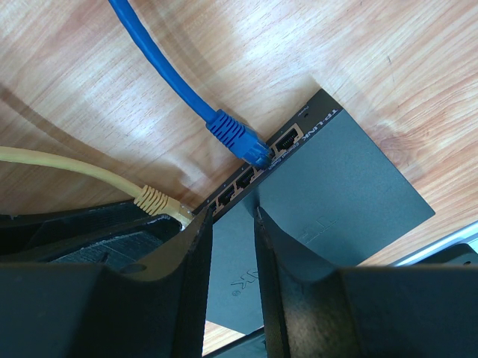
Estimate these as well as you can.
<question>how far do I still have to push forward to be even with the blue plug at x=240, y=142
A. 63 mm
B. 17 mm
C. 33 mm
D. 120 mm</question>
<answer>B. 17 mm</answer>
